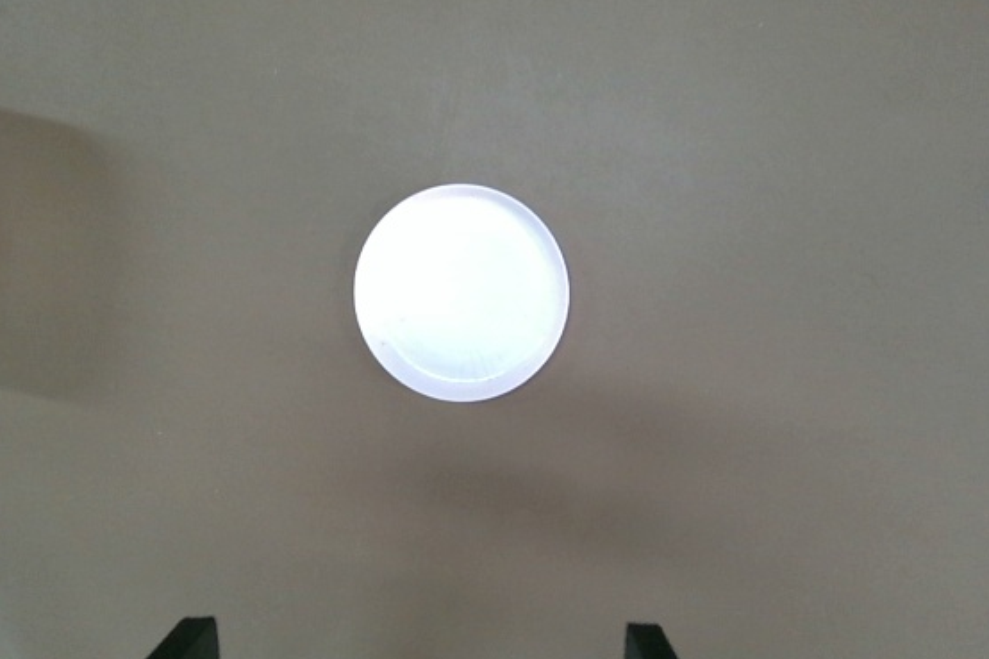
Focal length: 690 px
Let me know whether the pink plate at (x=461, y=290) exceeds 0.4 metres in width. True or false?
false
